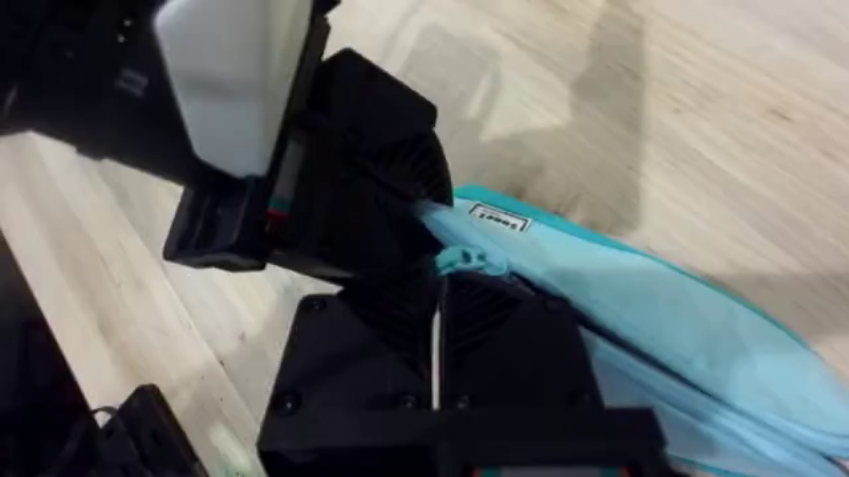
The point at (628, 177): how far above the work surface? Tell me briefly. It's 0mm up.
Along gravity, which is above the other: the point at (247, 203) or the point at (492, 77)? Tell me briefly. The point at (247, 203) is higher.
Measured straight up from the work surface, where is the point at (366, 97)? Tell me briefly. Its height is 141mm.
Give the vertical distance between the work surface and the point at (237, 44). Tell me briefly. Its height is 234mm.
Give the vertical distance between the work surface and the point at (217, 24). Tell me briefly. Its height is 239mm.
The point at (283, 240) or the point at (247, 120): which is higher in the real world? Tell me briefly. It's the point at (247, 120).
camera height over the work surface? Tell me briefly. It's 301mm up.
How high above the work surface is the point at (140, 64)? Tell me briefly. Its height is 217mm.
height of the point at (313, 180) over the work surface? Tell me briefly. It's 172mm up.
